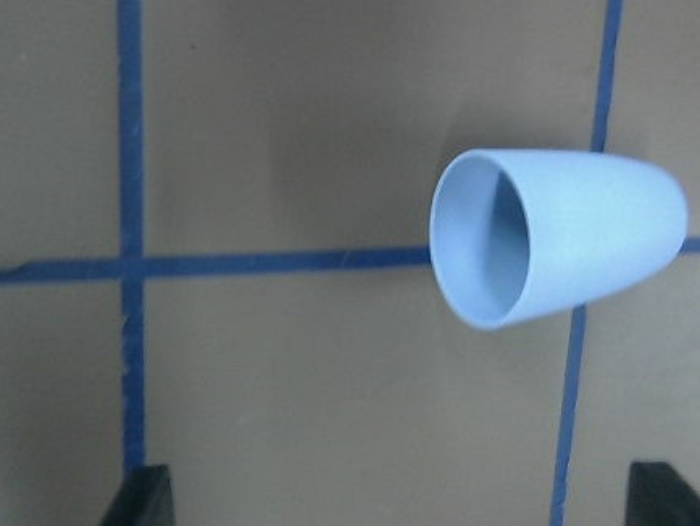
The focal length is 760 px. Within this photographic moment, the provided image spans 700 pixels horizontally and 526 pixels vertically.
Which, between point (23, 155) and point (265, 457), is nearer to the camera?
point (23, 155)

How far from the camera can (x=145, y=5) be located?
1.026ft

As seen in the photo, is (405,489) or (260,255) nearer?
(260,255)

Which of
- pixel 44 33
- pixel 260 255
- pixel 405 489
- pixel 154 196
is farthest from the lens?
pixel 405 489

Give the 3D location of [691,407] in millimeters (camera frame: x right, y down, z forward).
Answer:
(210, 89, 463)

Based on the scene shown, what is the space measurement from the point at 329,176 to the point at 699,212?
0.747 feet

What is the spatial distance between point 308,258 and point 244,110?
0.242 feet

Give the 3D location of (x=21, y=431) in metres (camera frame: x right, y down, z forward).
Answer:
(-0.142, 0.073, 0.321)

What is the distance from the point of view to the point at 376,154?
1.183ft

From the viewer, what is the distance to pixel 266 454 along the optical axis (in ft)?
1.20

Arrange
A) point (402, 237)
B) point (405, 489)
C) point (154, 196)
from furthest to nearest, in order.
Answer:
point (405, 489) → point (402, 237) → point (154, 196)

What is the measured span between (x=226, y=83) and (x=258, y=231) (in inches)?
2.61

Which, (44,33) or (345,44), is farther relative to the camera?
(345,44)

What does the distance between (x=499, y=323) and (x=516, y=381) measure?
3.68 inches

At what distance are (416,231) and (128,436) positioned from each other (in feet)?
0.55

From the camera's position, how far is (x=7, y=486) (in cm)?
32.2

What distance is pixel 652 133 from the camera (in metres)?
0.42

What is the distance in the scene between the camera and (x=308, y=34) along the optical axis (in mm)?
339

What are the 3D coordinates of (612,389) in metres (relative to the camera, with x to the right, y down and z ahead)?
(0.152, 0.074, 0.437)

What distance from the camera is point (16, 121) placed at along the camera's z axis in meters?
0.30

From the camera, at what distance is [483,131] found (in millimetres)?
379

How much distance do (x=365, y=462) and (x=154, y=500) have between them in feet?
0.88

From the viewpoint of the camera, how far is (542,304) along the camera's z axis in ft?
1.08
